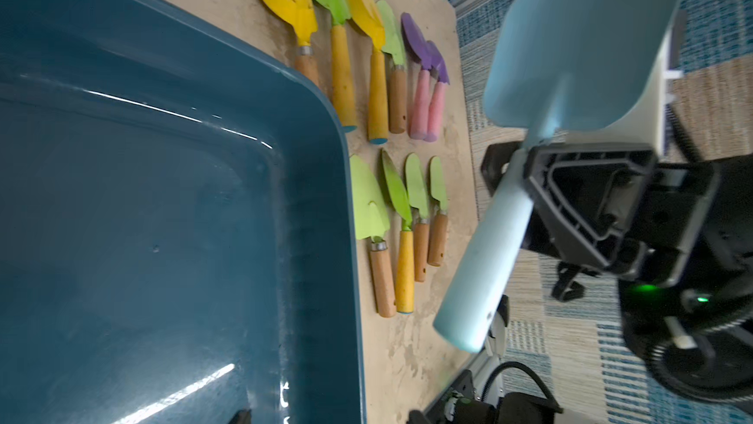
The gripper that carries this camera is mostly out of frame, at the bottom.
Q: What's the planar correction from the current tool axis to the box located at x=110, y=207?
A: Shift 13.1 cm left and 2.5 cm up.
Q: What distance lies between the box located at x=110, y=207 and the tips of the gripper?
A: The gap is 16.5 cm.
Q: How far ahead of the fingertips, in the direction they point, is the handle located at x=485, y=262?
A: The handle located at x=485, y=262: 6.9 cm.
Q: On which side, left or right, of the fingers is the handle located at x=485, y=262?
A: Easy: right.
